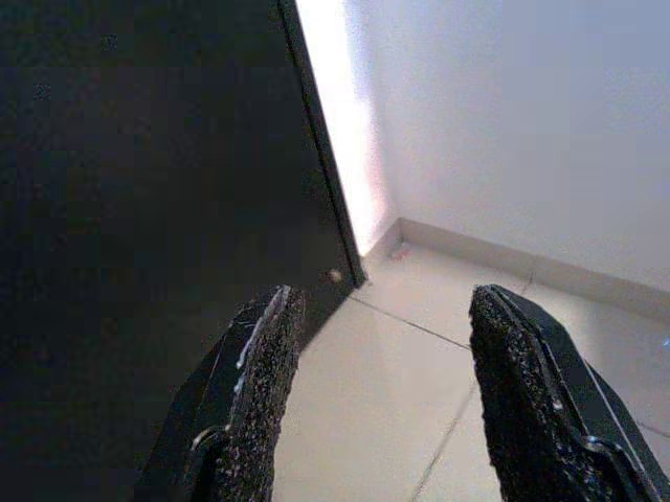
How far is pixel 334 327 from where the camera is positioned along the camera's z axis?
3.608 ft

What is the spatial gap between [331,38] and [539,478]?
0.905 meters

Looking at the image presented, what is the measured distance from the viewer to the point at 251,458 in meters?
0.071

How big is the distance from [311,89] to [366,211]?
1.236ft

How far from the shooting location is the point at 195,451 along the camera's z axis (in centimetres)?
6.2

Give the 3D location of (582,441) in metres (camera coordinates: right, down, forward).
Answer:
(0.037, 0.030, 0.063)

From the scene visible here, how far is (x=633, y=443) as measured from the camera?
0.062 meters

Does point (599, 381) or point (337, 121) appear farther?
point (337, 121)

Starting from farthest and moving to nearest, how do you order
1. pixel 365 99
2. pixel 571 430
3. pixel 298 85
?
pixel 365 99 → pixel 298 85 → pixel 571 430

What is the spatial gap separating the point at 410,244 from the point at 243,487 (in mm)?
1212

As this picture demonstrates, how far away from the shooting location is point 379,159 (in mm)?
1079

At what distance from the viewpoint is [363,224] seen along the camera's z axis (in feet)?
3.653

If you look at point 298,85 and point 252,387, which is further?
point 298,85

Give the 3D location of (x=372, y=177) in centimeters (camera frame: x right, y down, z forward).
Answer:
(8.6, -16.6, 107.9)

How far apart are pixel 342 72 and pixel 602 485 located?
0.928 metres

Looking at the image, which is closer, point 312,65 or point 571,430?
point 571,430

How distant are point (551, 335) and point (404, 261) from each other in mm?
1149

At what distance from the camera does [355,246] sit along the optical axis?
1089mm

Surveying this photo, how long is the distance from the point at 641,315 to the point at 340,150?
2.523 feet

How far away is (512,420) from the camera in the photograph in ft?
0.253

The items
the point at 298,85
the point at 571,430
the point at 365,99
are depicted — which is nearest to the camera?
the point at 571,430

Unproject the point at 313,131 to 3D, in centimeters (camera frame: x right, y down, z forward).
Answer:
(-5.0, -22.7, 86.5)

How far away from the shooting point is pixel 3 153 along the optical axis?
48.9 cm
